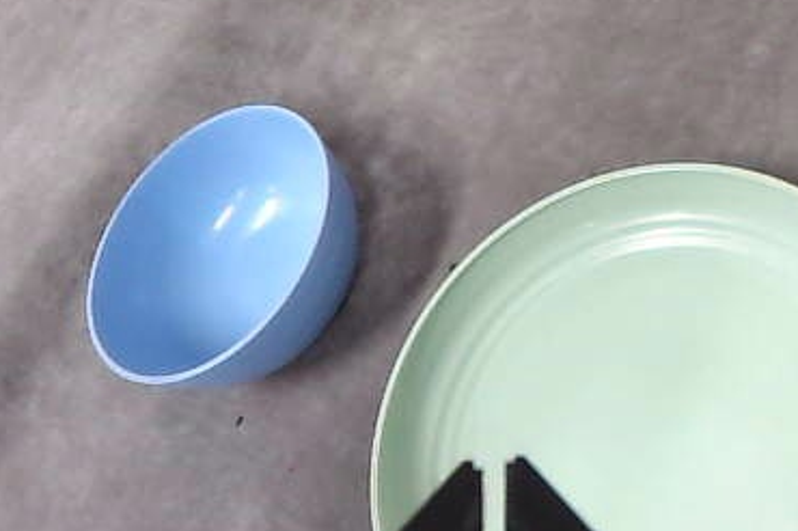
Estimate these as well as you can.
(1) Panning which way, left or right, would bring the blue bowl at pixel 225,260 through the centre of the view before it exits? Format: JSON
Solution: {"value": "left"}
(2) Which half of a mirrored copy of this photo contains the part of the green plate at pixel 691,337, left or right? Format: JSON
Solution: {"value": "left"}
